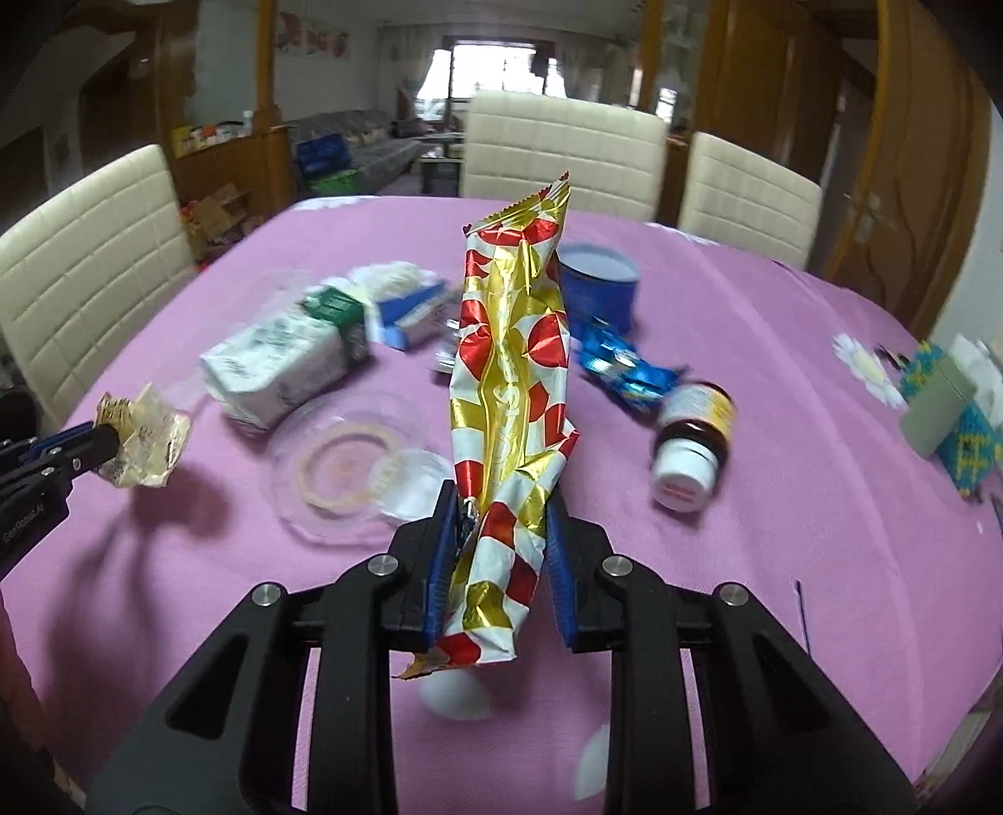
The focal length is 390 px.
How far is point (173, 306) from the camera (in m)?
0.30
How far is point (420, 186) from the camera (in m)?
3.27
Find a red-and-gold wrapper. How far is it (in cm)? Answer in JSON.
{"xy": [511, 377], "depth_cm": 14.0}
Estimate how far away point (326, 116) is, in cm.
303.9
